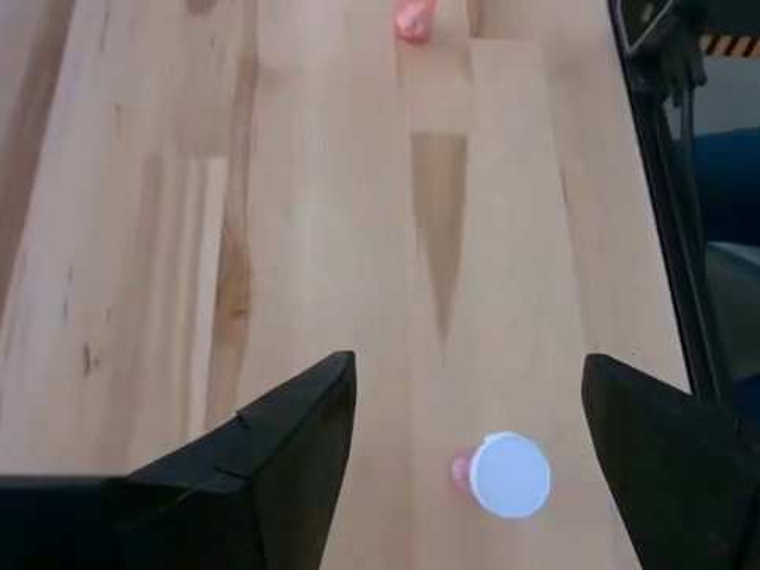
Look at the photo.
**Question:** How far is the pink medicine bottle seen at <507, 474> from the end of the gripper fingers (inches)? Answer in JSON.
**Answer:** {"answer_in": 3.3}

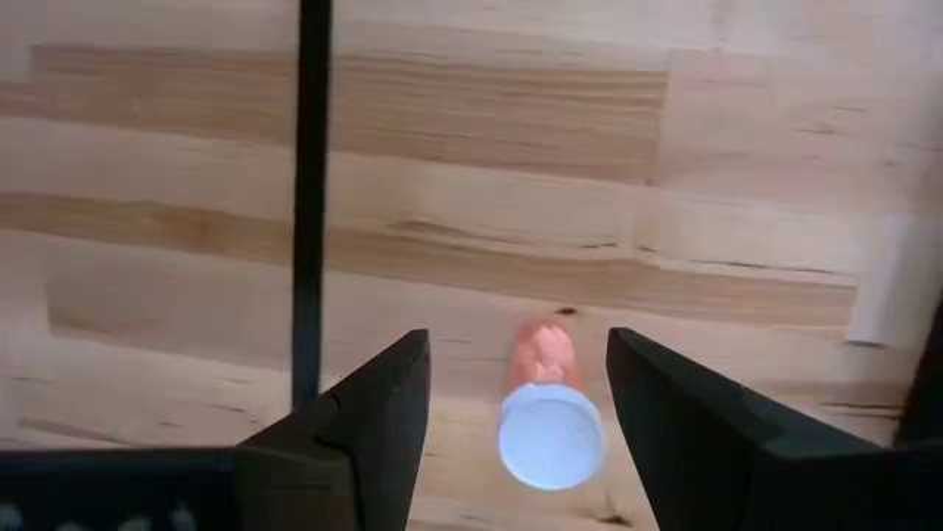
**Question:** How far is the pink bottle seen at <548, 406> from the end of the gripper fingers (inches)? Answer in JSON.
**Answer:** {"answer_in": 0.7}

